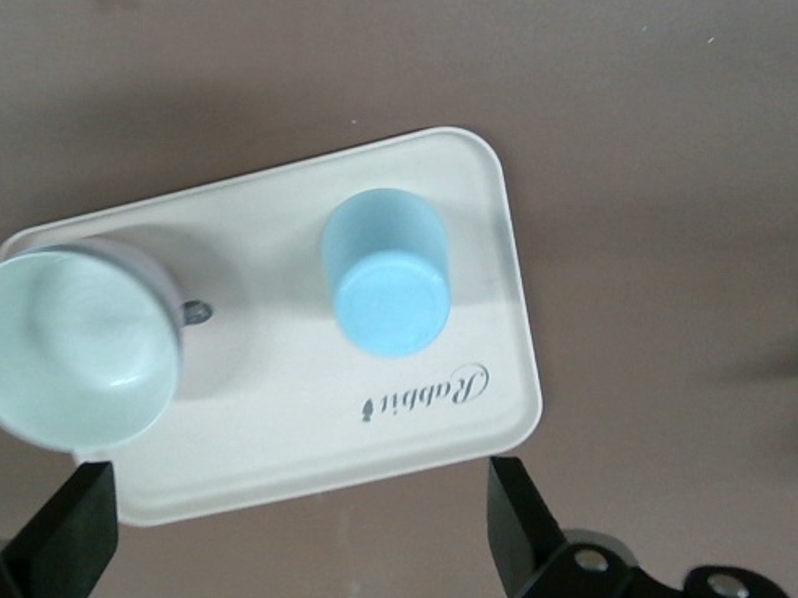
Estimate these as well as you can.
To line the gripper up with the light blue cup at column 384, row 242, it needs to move 2.8 centimeters to the right.
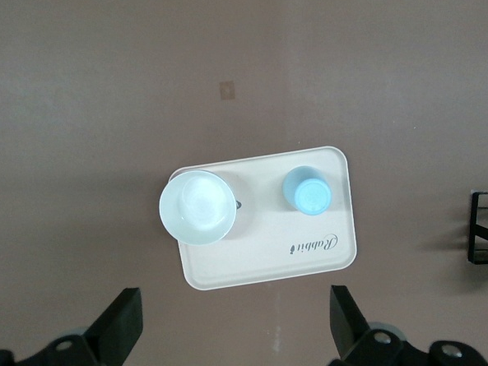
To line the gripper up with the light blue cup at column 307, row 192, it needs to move 8.0 centimeters to the right.
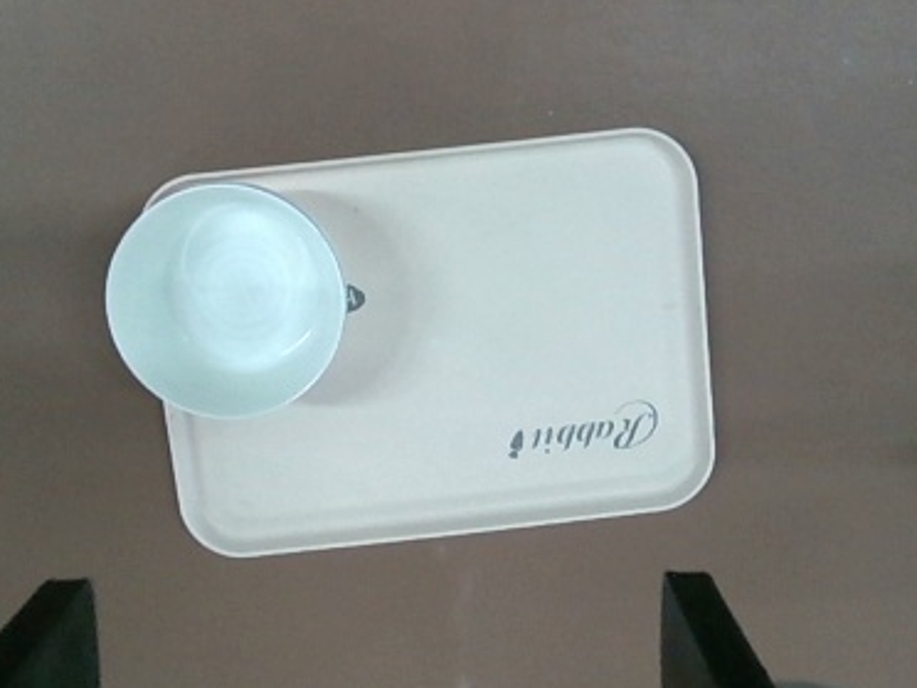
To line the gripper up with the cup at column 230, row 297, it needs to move 10.5 centimeters to the left.
